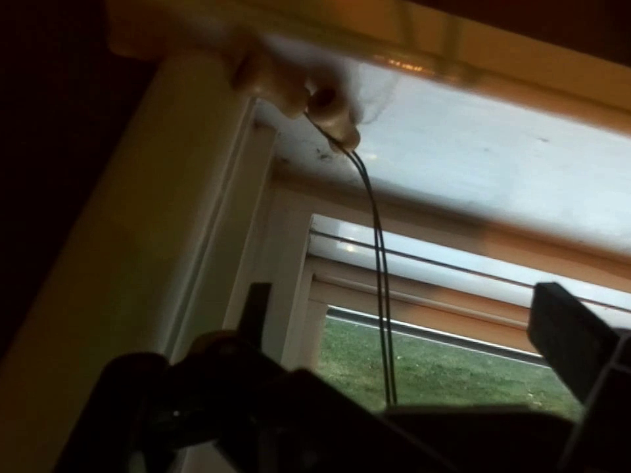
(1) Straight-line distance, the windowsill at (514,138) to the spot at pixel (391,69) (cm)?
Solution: 6.9
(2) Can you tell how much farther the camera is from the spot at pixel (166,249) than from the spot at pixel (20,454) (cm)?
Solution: 3.9
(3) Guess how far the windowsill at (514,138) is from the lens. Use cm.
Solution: 22.5
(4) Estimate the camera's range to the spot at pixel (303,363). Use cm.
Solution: 29.2
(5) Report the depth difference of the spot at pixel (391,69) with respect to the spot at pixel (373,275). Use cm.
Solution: -10.4
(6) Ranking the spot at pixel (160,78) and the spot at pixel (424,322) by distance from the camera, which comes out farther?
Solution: spot at pixel (424,322)
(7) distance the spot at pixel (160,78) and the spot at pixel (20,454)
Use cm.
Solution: 14.7
